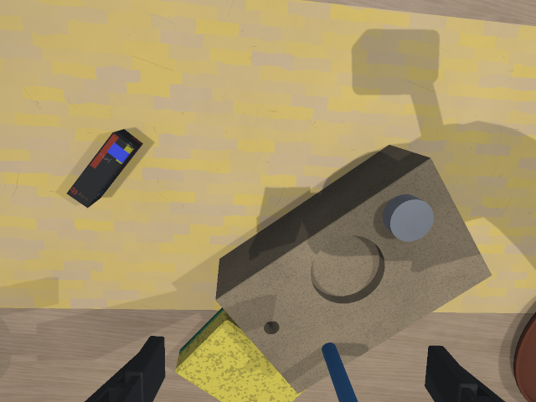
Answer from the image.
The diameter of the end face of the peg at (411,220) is 0.027 m.
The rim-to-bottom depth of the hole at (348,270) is 0.009 m.
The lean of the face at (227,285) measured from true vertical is 0°.
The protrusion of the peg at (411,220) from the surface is 0.012 m.
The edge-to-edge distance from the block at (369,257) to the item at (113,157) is 0.101 m.
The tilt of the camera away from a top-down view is 18°.
